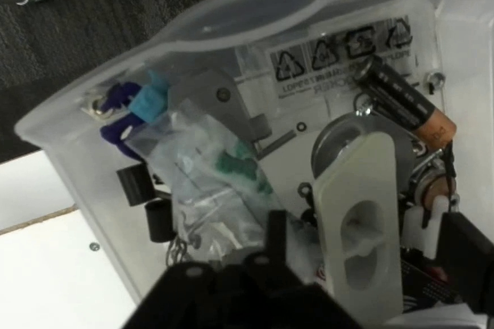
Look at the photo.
Tell me how long the battery is, end to end. Give it in metres. Leave out the unit.
Answer:
0.050
Can I get the width of the battery, in metres? Leave out the unit.
Answer:
0.014
What's the range from the camera to the battery, in metres? Leave out the unit.
Answer:
0.169
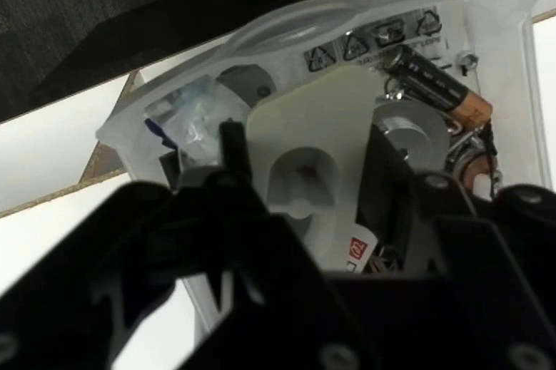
What's the range from the camera to the battery, in metres? Leave out the unit.
Answer:
0.214
